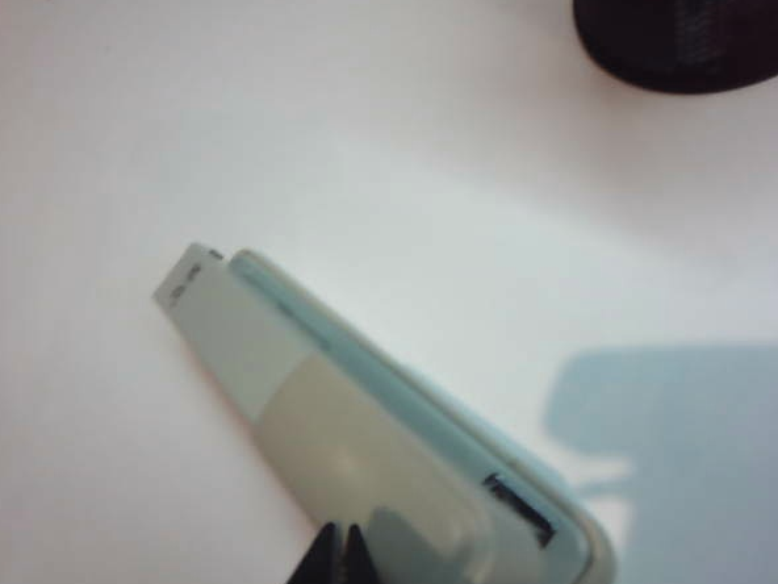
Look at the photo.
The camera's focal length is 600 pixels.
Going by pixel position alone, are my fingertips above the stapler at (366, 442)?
No.

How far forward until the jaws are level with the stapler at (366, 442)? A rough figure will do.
Estimated 3 cm.

